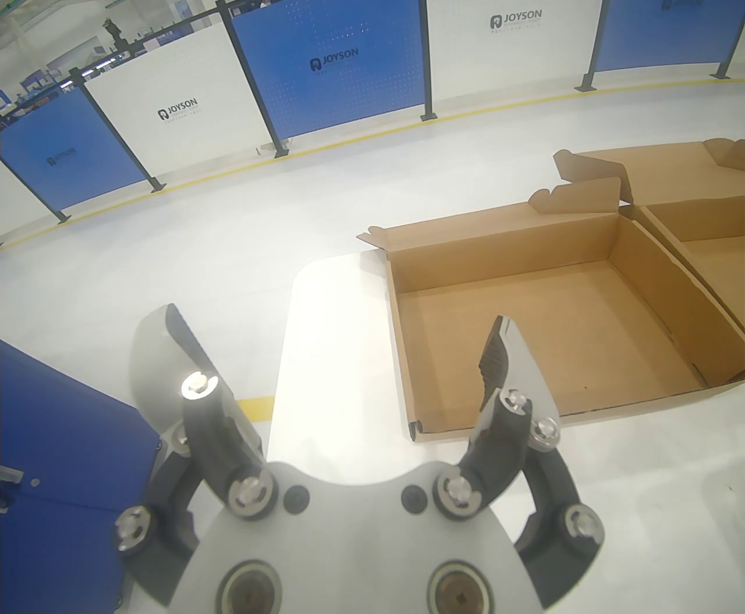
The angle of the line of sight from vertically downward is 40 degrees.
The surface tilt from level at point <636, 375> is 1 degree.
